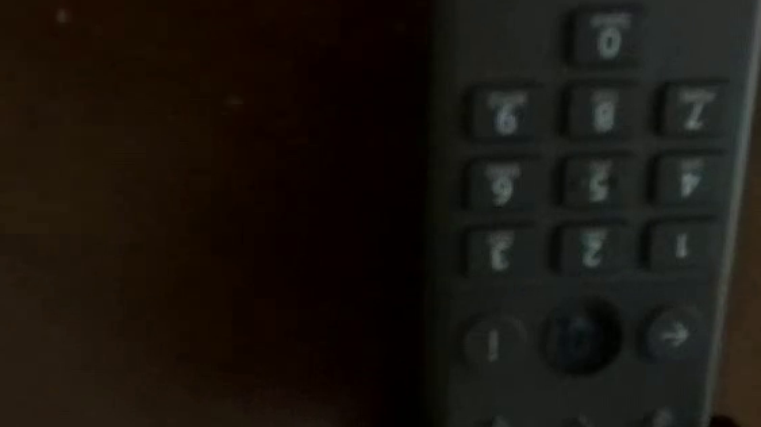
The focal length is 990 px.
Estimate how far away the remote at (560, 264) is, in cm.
14.4
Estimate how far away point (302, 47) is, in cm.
15.2
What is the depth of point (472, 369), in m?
0.144
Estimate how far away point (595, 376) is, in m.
0.146
